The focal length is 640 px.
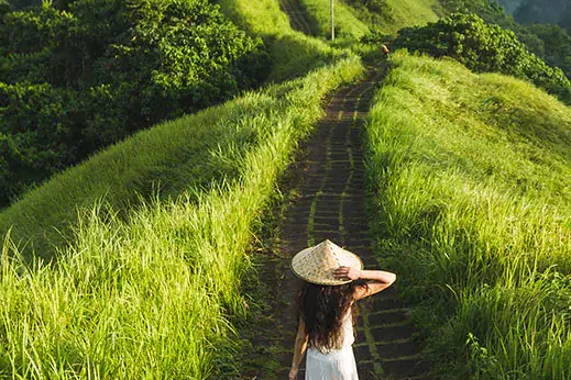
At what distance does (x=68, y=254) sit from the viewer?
21.6 feet

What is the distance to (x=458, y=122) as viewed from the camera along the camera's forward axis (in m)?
16.9

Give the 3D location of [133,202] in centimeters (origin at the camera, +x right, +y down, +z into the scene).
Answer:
(-280, 26, 1226)

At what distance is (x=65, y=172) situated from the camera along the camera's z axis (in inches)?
640

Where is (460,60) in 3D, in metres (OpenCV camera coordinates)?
(7.19, -5.25, 25.89)

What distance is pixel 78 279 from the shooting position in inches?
211

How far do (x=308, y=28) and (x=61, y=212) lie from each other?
2592cm

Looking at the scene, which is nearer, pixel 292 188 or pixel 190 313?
pixel 190 313

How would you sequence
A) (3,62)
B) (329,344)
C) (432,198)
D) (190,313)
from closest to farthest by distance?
(329,344), (190,313), (432,198), (3,62)

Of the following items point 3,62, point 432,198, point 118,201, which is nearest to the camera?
point 432,198

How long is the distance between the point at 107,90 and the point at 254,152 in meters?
12.1

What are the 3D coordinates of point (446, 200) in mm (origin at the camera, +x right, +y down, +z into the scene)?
(2010, 134, 7795)

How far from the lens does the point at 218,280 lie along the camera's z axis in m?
6.09

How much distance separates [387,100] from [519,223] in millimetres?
9563

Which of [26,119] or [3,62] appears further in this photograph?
[3,62]

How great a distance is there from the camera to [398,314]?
6.02m

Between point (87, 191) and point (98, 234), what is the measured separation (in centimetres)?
742

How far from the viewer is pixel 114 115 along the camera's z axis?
20.5 m

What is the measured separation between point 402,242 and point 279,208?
274 cm

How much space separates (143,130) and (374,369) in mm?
14843

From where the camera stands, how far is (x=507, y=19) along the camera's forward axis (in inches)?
2669

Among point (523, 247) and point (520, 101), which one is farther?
point (520, 101)

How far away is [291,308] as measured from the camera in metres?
6.37
